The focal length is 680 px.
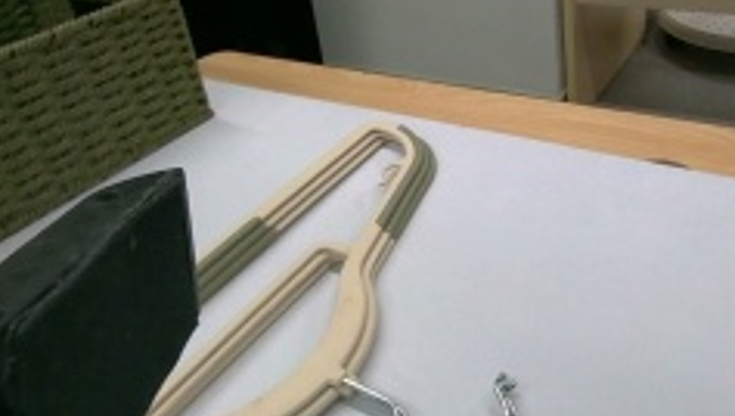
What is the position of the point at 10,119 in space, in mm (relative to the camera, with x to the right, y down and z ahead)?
(-239, -61, 479)

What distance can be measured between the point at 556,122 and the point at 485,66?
1.219 m

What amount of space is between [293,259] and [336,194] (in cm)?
6.7

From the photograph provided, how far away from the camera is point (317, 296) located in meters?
0.384

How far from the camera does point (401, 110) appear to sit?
591 millimetres

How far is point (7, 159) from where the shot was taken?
0.484 m

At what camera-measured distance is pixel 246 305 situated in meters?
0.385

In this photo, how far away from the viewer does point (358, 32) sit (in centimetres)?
188.5

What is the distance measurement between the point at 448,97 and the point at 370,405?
34.3 cm

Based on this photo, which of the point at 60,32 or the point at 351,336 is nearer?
the point at 351,336

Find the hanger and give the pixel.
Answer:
(296, 308)

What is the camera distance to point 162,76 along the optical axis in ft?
1.831

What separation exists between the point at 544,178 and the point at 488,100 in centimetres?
16.4

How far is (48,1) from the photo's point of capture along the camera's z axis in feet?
2.191

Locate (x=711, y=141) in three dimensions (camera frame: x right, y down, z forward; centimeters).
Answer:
(25.0, -4.8, 46.3)

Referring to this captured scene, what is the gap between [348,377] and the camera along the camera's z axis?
12.74 inches

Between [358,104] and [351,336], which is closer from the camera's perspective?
[351,336]

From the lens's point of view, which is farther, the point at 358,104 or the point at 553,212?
the point at 358,104
